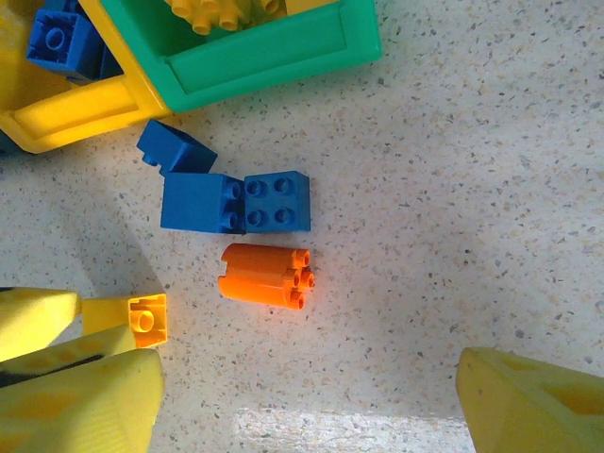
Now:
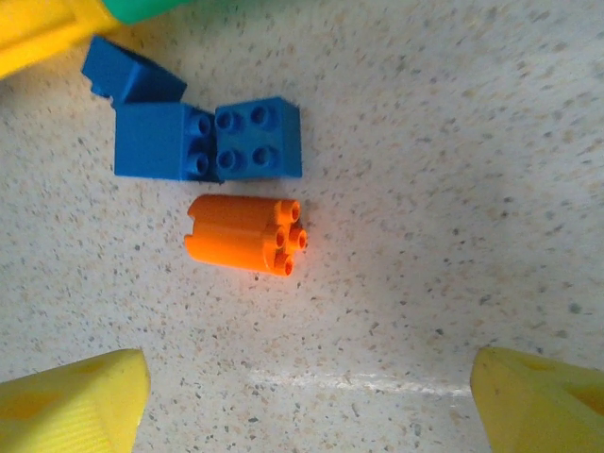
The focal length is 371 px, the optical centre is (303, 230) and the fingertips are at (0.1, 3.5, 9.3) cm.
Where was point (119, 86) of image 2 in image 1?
[168, 158]
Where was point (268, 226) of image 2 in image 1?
[288, 270]
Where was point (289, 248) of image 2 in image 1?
[301, 287]
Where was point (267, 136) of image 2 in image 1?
[286, 200]
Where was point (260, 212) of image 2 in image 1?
[280, 259]
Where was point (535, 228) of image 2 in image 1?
[488, 273]
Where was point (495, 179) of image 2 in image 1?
[458, 236]
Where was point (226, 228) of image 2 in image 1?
[253, 271]
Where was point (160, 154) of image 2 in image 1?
[201, 212]
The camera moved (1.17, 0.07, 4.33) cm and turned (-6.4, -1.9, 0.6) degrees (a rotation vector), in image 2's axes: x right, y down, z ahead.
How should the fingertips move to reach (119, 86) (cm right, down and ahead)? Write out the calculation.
Match in image 1: (168, 158)
Lens distortion: small
Without the rotation = (168, 158) rotated by (6.4, 1.9, -0.6) degrees = (177, 116)
Disparity in x = 177 - 119 = 58 px
Pixels from centre = 177 - 303 = -126 px
Depth = (focal length * move right - pixels from centre * move ahead) / disparity = (371 * 1.17 - (-126) * 4.33) / 58 = (434.07 - (-545.58)) / 58 = 979.65 / 58 = 16.9 cm
Right of the camera = (x - centre x) * depth / focal length = (119 - 303) * 16.9 / 371 = -8.4 cm
Down from the camera = (y - centre y) * depth / focal length = (86 - 230) * 16.9 / 371 = -6.6 cm
Offset = (right, down, depth) - fingertips = (-8.4, -6.6, 16.9) - (0.1, 3.5, 9.3) = (-8.5, -10.1, 7.6) cm
Is that point where the fingertips would close? no
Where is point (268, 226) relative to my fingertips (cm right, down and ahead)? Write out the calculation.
Match in image 1: (288, 270)
Lens distortion: small
Without the rotation = (288, 270) rotated by (6.4, 1.9, -0.6) degrees = (301, 228)
Disparity in x = 301 - 268 = 33 px
Pixels from centre = 301 - 303 = -2 px
Depth = (focal length * move right - pixels from centre * move ahead) / disparity = (371 * 1.17 - (-2) * 4.33) / 33 = (434.07 - (-8.66)) / 33 = 442.73 / 33 = 13.4 cm
Right of the camera = (x - centre x) * depth / focal length = (268 - 303) * 13.4 / 371 = -1.3 cm
Down from the camera = (y - centre y) * depth / focal length = (226 - 230) * 13.4 / 371 = -0.1 cm
Offset = (right, down, depth) - fingertips = (-1.3, -0.1, 13.4) - (0.1, 3.5, 9.3) = (-1.4, -3.6, 4.1) cm
Is that point where the fingertips would close? no
